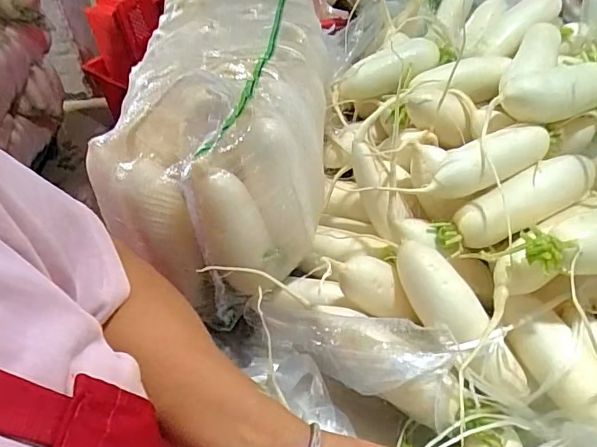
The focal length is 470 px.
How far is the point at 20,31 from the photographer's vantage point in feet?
5.717

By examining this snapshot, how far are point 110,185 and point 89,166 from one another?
1.55 inches

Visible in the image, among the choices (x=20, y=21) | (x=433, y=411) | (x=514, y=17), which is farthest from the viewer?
(x=20, y=21)

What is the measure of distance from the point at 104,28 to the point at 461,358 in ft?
7.194

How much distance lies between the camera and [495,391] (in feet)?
1.464

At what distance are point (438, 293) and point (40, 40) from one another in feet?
6.234

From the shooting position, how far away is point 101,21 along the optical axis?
213.8cm

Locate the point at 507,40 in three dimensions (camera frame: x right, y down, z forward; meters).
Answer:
(0.314, -0.275, 0.706)

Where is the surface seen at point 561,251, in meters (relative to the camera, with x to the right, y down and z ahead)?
(0.234, 0.025, 0.419)

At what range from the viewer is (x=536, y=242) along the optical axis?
0.436 metres

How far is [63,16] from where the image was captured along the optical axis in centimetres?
230.5

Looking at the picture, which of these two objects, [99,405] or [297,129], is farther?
[297,129]

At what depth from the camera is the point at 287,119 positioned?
483 millimetres

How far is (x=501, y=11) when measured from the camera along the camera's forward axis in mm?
760

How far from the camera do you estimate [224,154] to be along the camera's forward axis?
430 millimetres

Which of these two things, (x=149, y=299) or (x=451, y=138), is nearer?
(x=149, y=299)

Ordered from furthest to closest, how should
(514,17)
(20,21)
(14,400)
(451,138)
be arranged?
1. (20,21)
2. (514,17)
3. (451,138)
4. (14,400)

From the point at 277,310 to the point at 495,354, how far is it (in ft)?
0.758

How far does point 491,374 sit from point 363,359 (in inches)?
4.92

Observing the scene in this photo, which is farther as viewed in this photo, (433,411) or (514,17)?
(514,17)

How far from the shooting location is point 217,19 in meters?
0.705

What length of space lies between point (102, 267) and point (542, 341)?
407mm

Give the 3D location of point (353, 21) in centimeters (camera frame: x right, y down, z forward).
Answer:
(9.3, -34.1, 79.0)
